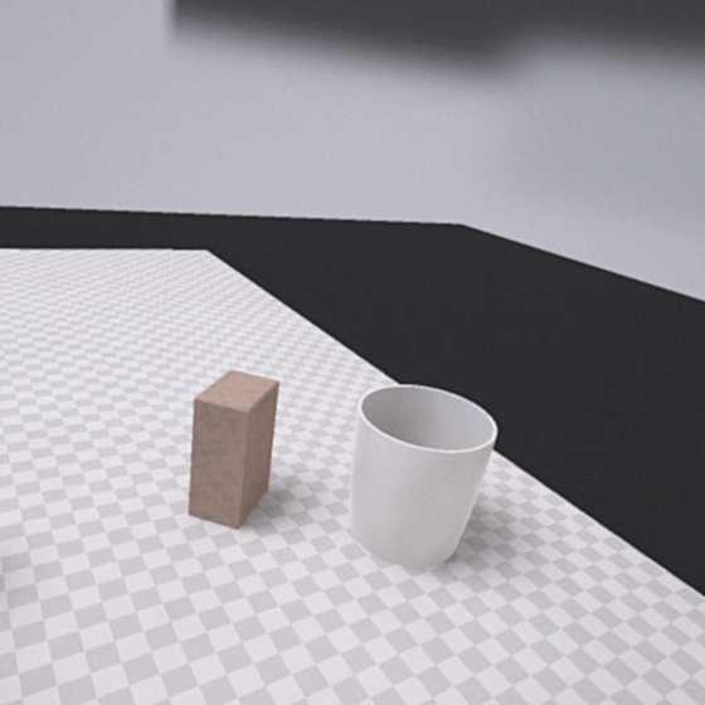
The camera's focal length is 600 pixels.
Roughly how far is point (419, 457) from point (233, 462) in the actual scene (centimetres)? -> 8
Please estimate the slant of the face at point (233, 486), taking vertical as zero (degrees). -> 0
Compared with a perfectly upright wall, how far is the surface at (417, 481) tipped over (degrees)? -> 2
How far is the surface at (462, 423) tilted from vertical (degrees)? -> 2
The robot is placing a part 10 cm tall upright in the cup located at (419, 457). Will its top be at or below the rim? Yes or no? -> no
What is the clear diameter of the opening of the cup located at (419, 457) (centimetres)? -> 6
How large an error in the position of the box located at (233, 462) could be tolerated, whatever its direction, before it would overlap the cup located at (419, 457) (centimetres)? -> 4
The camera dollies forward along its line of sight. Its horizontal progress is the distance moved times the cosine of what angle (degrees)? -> 21
